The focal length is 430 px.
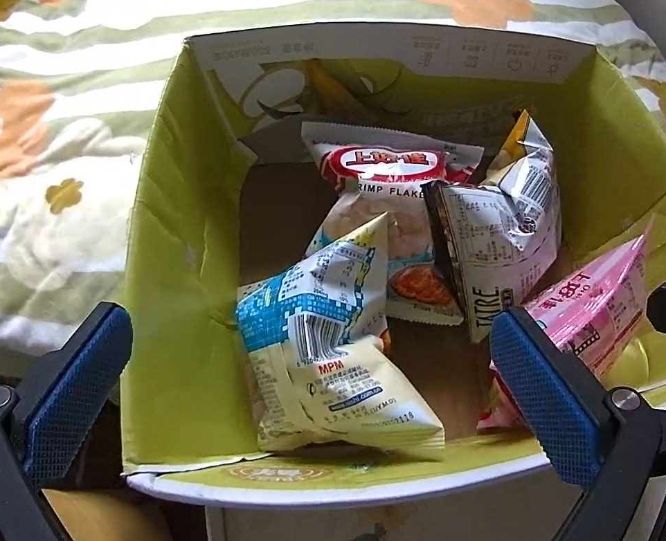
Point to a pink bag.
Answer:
(588, 309)

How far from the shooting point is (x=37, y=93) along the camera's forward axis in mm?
592

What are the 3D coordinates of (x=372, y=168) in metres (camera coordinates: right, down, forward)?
(0.023, -0.060, 0.245)

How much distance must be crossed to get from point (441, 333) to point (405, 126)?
0.164 meters

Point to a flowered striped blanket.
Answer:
(0, 109)

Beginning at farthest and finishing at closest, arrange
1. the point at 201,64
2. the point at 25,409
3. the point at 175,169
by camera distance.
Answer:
1. the point at 201,64
2. the point at 175,169
3. the point at 25,409

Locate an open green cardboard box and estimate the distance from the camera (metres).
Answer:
(174, 207), 0.222 metres

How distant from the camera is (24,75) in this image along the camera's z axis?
605mm

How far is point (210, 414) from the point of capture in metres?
0.208

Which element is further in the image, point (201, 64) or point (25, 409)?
point (201, 64)

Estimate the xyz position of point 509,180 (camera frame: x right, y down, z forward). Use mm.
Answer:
(106, -50, 234)

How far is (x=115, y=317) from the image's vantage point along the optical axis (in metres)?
0.104

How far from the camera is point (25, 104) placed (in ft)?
1.880

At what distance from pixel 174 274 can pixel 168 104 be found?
9.7 cm

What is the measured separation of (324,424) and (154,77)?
66.5 centimetres

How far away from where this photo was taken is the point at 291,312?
0.657 ft

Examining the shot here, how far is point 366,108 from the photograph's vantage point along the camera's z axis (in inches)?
12.11

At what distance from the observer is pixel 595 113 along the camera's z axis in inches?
10.32

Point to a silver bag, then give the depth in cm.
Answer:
[505, 233], 22.4 cm

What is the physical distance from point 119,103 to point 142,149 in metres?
0.122

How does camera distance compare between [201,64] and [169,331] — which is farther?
[201,64]
